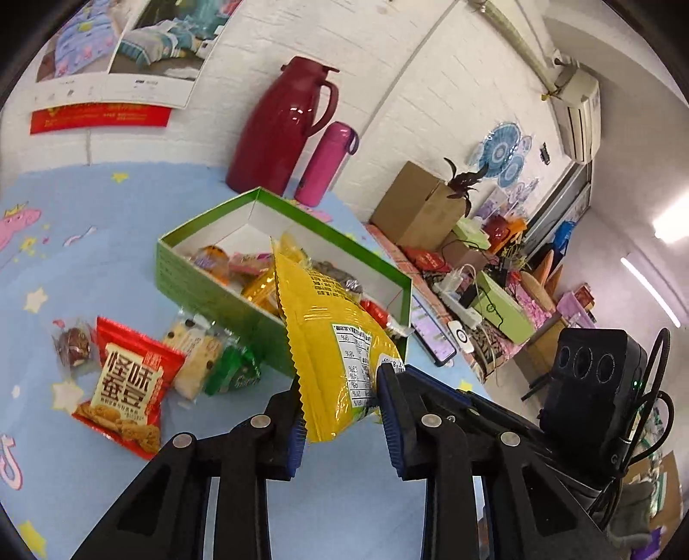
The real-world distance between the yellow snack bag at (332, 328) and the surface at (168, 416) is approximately 18 cm.
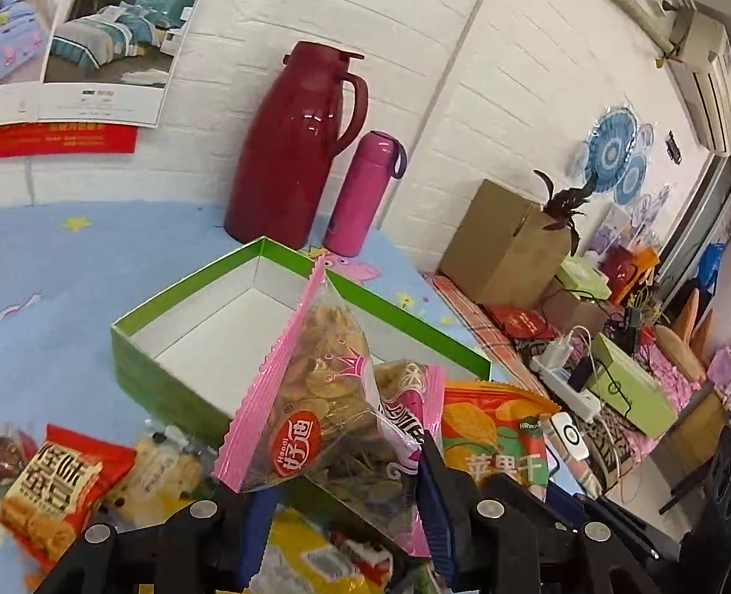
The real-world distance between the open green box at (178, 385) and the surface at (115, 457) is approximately 6 cm.
